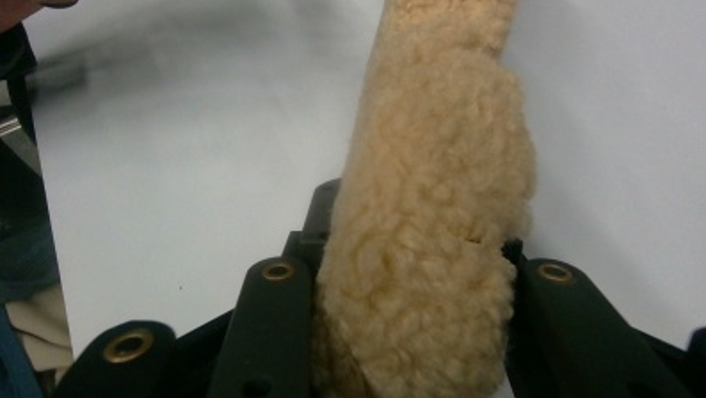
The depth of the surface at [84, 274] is 20 centimetres.
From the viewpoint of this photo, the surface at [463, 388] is 6 centimetres away.
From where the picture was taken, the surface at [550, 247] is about 18 centimetres away.
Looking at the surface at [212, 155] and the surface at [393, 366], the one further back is the surface at [212, 155].
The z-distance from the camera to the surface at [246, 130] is 23 centimetres.
